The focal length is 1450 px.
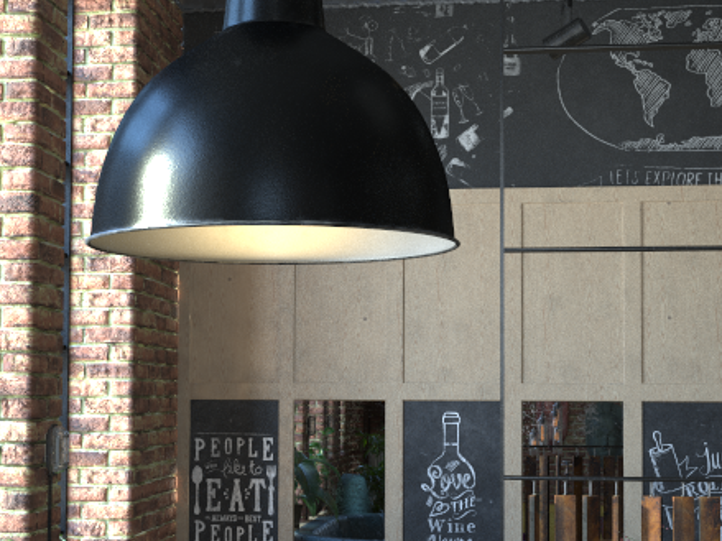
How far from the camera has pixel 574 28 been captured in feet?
17.8

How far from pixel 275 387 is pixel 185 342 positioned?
43 centimetres

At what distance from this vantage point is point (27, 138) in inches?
164

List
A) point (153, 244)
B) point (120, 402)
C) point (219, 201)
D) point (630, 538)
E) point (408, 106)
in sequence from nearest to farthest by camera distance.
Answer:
point (219, 201) < point (408, 106) < point (153, 244) < point (120, 402) < point (630, 538)

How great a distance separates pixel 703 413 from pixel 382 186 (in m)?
4.33

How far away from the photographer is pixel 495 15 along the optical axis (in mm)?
6146

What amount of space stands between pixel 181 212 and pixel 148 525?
3900 mm

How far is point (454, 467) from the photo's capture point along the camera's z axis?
5.97 meters

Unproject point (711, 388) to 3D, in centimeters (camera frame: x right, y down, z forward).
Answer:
(141, 48, 591)

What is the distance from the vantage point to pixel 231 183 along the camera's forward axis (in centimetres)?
181

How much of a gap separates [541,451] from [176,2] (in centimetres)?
241

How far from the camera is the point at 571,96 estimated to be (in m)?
6.09

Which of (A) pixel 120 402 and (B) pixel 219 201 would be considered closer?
(B) pixel 219 201

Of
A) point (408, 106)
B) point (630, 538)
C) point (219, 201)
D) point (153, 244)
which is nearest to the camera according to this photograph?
point (219, 201)

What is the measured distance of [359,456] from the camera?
6009 millimetres

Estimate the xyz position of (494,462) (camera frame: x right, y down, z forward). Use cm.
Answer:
(55, 79, 596)

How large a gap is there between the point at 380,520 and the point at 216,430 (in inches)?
31.0

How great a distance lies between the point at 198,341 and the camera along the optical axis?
20.0 feet

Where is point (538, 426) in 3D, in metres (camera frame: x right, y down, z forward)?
(0.73, 0.64, 5.96)

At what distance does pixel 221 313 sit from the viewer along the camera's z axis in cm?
611

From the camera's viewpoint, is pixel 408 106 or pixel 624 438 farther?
pixel 624 438

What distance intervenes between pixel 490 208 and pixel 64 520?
7.08ft

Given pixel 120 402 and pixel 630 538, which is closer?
pixel 120 402
